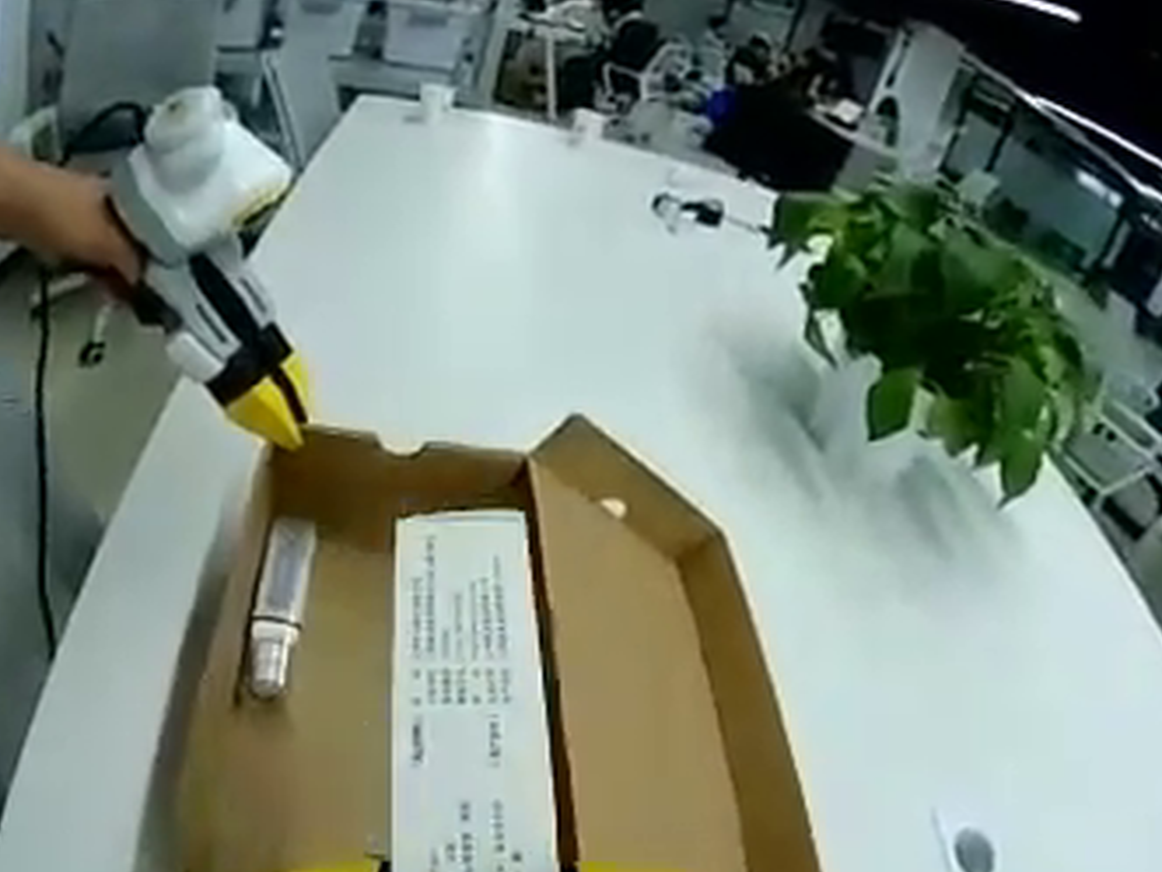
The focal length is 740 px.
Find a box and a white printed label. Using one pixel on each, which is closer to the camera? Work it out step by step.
Box: pixel (673, 765), depth ≈ 36.3 cm
White printed label: pixel (470, 761), depth ≈ 11.8 cm
Compare the depths: 11.8 < 36.3
Answer: white printed label
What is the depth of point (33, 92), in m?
1.72
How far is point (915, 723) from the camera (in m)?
0.47
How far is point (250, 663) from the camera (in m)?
0.38
